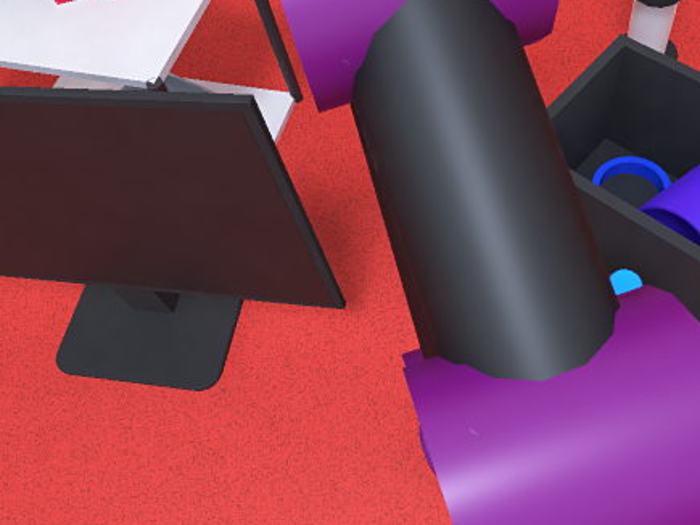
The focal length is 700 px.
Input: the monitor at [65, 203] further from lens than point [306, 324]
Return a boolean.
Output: False
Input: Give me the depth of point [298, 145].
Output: 1001 millimetres from the camera.
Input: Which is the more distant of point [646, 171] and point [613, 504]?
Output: Farther: point [646, 171]
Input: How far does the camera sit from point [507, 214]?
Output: Point [507, 214] sits about 244 millimetres away.
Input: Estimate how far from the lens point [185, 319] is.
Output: I'd say 888 millimetres.
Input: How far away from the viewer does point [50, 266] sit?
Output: Roughly 803 millimetres.
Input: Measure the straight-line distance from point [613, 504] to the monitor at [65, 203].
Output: Estimated: 568 millimetres.
